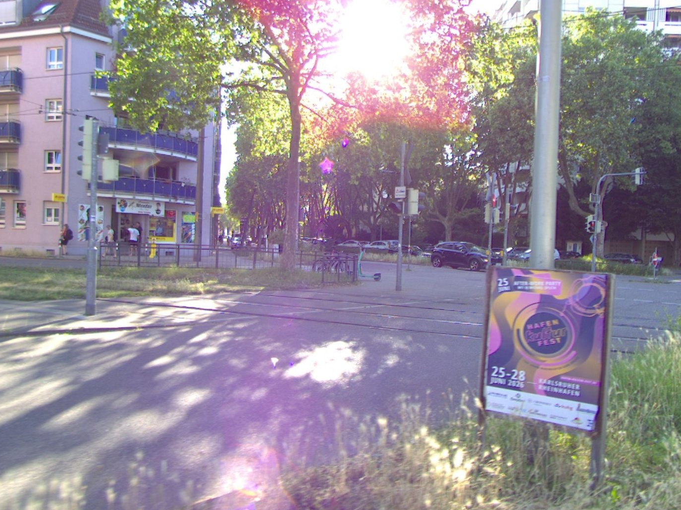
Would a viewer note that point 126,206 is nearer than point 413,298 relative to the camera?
No

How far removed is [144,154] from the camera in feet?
96.0

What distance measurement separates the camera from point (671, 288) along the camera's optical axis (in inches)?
698

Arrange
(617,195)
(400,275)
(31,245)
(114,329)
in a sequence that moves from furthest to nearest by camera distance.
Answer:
(617,195)
(31,245)
(400,275)
(114,329)

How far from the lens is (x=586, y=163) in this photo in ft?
145

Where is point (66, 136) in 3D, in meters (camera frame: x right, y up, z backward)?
(-15.16, 6.31, -26.08)

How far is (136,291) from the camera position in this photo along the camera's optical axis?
1155 centimetres

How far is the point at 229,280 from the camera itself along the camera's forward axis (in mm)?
14973

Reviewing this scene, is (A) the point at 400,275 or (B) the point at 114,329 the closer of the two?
(B) the point at 114,329

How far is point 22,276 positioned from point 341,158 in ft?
43.7

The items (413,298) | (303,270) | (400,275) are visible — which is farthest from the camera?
(400,275)

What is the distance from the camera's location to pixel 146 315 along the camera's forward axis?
8288 mm

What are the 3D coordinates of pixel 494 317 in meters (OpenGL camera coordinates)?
(0.92, -0.36, -3.01)

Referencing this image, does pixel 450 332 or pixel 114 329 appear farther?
pixel 450 332

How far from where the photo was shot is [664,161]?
1734 inches

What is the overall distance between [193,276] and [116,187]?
15.0 m

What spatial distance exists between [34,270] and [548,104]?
51.6 ft

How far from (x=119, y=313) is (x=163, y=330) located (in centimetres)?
152

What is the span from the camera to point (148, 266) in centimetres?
1702

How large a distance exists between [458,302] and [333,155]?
11.4 m

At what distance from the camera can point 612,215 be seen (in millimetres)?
50954

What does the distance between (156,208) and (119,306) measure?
21553mm

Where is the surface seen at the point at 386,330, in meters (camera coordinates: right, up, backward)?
(0.76, -1.22, -8.24)
